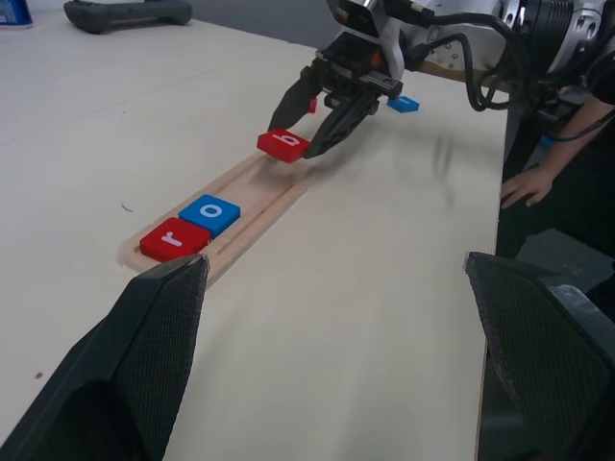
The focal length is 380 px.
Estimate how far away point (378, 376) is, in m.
0.166
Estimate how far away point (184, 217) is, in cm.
21.3
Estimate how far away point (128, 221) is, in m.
0.230
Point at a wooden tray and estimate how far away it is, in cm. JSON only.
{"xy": [263, 184], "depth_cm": 27.2}
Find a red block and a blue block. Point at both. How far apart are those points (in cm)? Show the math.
Red block: at (176, 239), depth ≈ 19.9 cm
Blue block: at (212, 213), depth ≈ 22.0 cm
Offset in the image plane ≈ 2.1 cm
Depth offset = 22.0 - 19.9 = 2.1 cm
Straight-line distance = sqrt(offset in the image plane^2 + depth offset^2) = sqrt(2.1^2 + 2.1^2) = 3.0 cm
